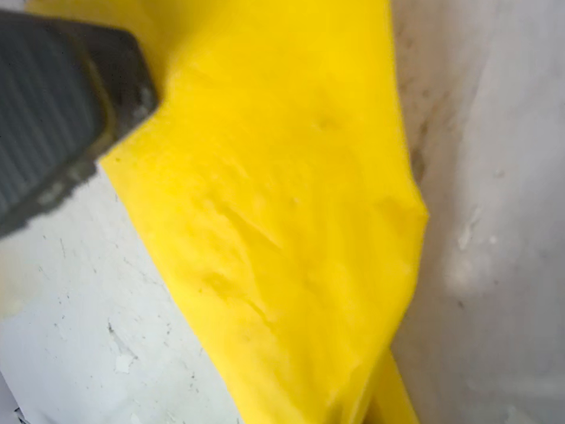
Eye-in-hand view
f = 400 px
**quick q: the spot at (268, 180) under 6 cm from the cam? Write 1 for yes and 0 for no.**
0

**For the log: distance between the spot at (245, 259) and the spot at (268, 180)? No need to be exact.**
2 cm

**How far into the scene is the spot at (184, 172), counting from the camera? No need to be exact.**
9 cm

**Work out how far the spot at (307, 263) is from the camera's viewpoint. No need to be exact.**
8 cm

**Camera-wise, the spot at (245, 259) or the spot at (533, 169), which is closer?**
the spot at (533, 169)

